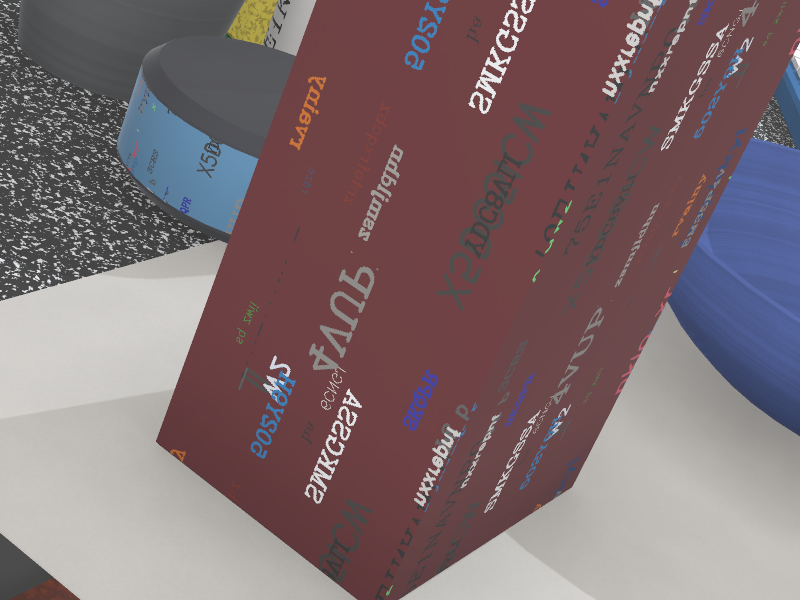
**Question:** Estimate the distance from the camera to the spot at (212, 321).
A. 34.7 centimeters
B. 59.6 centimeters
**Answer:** A. 34.7 centimeters

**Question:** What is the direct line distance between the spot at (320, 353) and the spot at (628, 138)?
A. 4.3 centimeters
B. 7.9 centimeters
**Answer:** B. 7.9 centimeters

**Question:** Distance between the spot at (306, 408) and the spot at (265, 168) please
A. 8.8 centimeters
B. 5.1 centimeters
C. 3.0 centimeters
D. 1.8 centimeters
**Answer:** B. 5.1 centimeters

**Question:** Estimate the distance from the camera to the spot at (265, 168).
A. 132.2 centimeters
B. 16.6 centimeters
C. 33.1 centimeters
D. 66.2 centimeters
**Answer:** C. 33.1 centimeters

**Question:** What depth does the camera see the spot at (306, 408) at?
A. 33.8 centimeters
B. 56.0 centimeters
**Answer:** A. 33.8 centimeters

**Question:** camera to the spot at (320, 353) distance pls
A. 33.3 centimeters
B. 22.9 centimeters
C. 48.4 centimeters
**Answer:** A. 33.3 centimeters

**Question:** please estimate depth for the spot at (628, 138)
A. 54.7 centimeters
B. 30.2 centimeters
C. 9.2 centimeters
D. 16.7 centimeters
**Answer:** B. 30.2 centimeters

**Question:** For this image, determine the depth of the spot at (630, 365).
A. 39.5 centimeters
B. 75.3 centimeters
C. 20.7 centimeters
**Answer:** A. 39.5 centimeters

